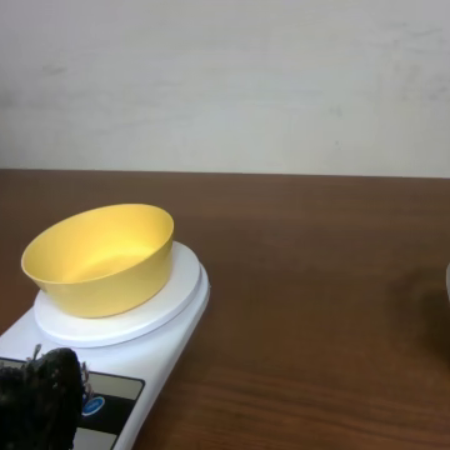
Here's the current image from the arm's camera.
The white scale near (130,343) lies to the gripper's left.
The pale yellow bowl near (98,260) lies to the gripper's left.
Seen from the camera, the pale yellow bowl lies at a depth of 384 mm.
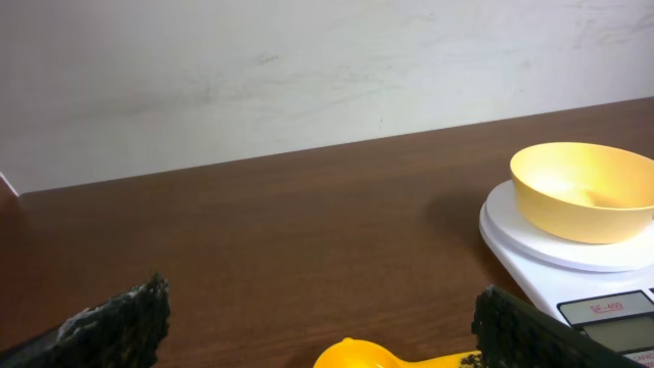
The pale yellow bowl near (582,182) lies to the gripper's right.
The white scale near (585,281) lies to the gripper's right.
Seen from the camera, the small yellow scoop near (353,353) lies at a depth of 232 mm.
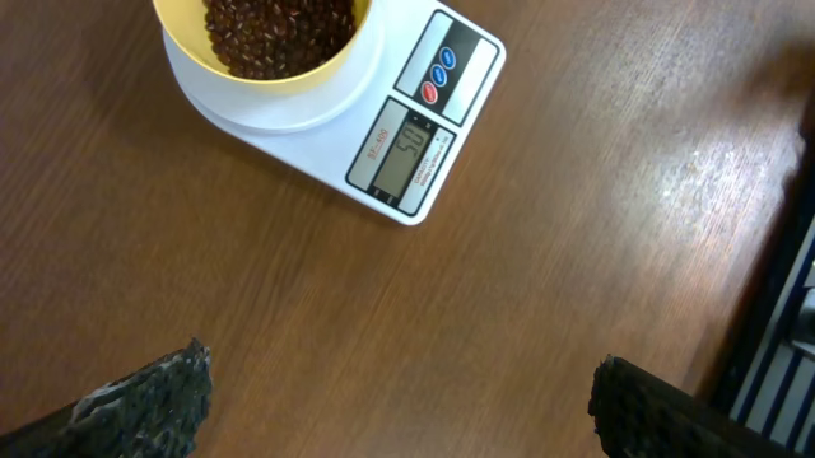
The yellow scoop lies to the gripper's left.
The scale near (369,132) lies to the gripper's left.
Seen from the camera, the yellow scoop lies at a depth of 231 mm.
